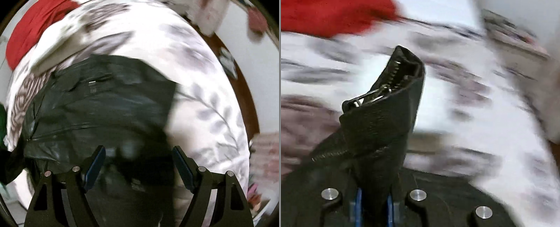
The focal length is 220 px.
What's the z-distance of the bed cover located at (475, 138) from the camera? 61.1 cm
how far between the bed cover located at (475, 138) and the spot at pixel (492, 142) 5.7 cm
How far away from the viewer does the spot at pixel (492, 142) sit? 61.5 cm
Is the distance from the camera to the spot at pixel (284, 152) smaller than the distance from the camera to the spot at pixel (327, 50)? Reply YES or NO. YES
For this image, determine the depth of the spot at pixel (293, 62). 63.4 cm
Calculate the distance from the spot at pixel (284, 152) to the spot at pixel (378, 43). 61.3 cm
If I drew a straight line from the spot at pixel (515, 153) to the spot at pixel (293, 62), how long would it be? 78.8 cm
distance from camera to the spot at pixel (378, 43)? 86.0 cm
